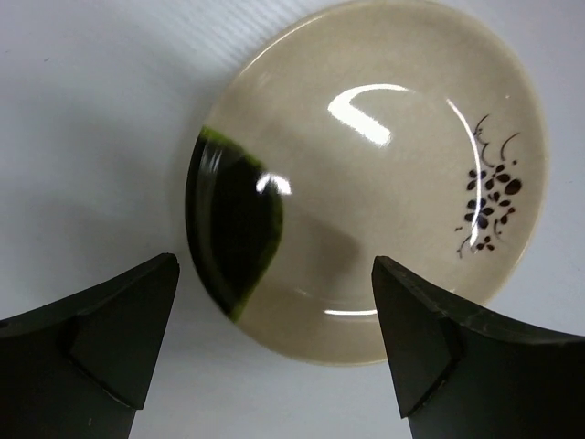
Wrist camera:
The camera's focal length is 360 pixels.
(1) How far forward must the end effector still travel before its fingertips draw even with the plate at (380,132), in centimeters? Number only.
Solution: 4.1
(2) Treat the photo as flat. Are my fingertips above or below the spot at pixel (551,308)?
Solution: above
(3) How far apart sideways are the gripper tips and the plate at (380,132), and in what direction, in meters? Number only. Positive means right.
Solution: 0.044
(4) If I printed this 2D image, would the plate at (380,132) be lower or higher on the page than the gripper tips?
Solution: higher
